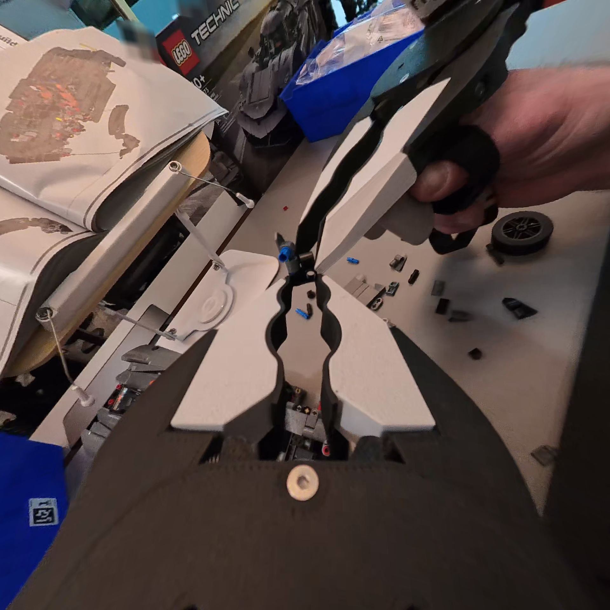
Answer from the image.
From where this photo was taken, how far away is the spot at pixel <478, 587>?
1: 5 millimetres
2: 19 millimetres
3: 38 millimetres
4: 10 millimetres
3
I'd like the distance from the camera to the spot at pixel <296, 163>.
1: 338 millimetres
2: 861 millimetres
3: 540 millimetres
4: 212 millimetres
3
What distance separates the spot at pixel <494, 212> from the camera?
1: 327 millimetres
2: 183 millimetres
2
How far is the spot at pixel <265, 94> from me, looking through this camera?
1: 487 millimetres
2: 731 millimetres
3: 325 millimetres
1
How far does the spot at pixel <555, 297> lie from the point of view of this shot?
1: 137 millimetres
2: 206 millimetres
2
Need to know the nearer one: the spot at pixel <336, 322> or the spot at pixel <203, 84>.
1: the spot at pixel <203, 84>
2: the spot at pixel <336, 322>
2
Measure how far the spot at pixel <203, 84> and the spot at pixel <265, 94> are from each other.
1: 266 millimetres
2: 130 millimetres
2
